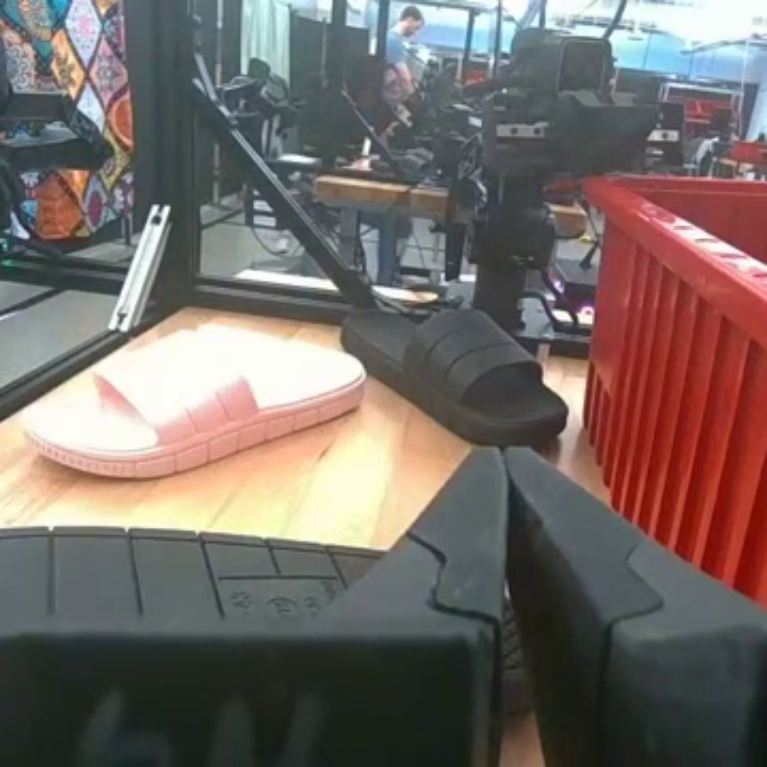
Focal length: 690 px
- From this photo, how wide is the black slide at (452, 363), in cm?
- 9.4 centimeters
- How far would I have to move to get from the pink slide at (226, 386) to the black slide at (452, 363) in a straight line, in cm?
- 18.0 centimeters
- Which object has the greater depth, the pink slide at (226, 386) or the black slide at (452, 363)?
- The black slide
